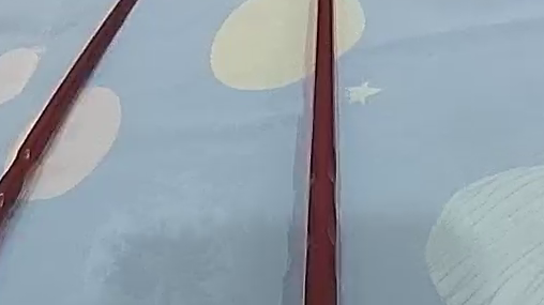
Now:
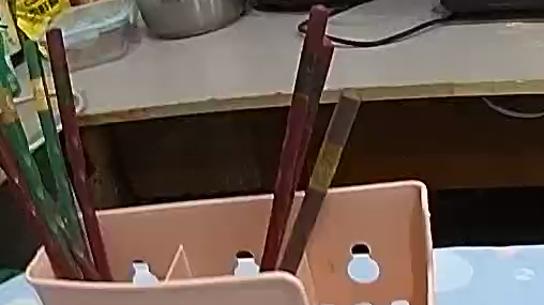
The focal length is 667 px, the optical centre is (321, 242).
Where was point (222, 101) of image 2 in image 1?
out of view
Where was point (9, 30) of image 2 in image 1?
out of view
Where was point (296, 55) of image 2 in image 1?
out of view
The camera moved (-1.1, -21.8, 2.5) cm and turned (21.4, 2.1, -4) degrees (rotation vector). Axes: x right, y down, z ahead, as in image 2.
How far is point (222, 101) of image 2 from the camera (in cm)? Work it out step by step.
In image 1: out of view, so can't triangulate
Depth by eye ≈ 74.0 cm
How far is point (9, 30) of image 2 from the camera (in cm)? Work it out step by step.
In image 1: out of view, so can't triangulate
Depth by eye ≈ 100.9 cm
